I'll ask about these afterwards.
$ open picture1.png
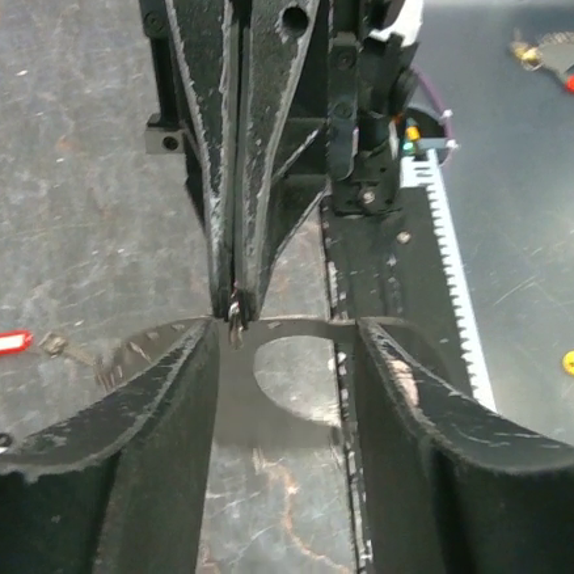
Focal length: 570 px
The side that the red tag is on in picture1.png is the left.
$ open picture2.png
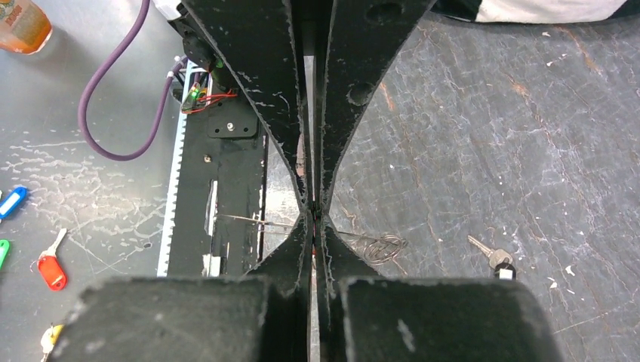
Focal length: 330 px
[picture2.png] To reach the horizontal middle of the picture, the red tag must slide right.
